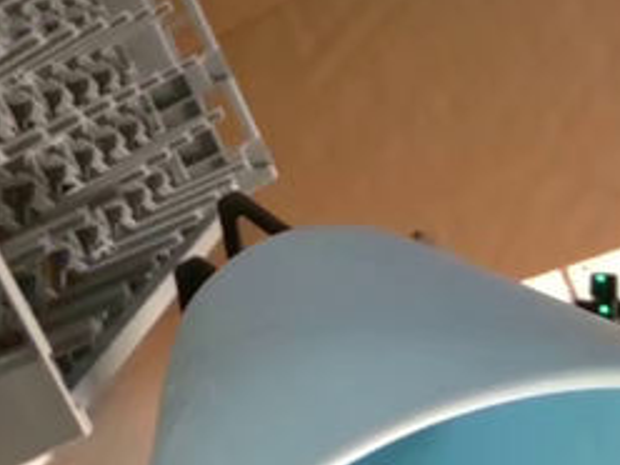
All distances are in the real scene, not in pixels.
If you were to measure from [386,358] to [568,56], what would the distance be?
0.895 m

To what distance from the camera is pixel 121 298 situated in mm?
589

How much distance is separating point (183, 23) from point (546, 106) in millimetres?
397

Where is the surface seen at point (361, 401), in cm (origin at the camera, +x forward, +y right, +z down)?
(7.9, 0.4, 1.6)

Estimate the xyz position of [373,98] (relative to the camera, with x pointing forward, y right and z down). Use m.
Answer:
(0.957, 0.065, -0.149)

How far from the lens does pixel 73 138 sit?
63.5cm

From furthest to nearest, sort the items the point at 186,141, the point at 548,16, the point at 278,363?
the point at 548,16 > the point at 186,141 > the point at 278,363

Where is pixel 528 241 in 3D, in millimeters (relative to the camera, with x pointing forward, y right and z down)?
(983, 238, 12)

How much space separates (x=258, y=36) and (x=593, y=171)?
15.44 inches

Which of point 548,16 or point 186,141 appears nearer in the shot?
point 186,141

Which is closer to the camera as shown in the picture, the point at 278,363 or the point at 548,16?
the point at 278,363

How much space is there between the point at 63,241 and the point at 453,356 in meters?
0.509

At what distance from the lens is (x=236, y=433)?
0.085m

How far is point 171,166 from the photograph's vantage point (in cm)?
79.6

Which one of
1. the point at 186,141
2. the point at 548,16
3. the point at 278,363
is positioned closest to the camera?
the point at 278,363

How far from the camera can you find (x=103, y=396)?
1.908 ft

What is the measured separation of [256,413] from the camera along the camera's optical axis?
8.7 cm

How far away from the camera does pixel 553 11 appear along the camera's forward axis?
35.96 inches

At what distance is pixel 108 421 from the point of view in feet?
1.891

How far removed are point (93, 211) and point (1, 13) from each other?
16.6 centimetres

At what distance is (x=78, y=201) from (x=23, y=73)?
0.107 meters

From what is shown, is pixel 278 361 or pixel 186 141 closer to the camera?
pixel 278 361

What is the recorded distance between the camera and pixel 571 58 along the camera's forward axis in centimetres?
92.3
